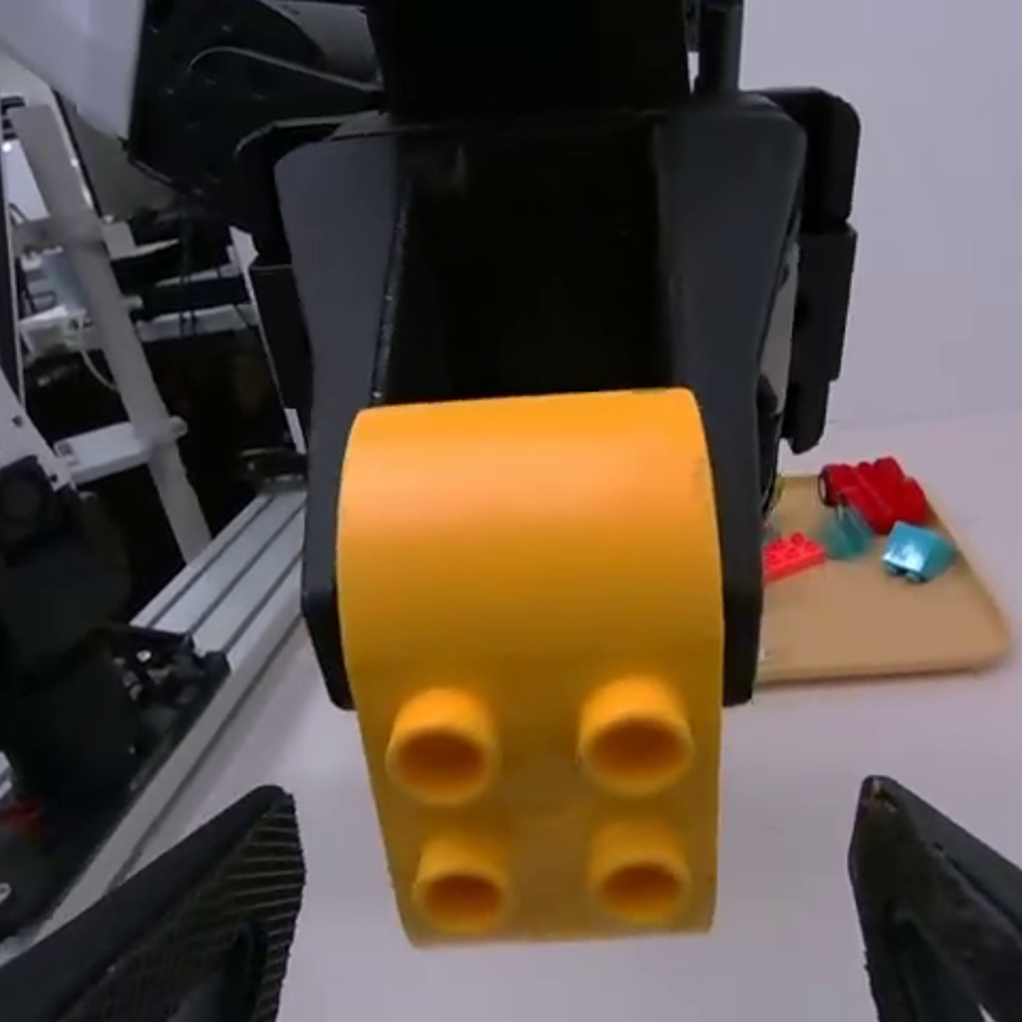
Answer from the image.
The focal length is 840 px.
Tip to tip, the yellow block seen at (533, 629) measures about 5 centimeters.
Width-wise, the yellow block seen at (533, 629) comes in at 3 centimeters.
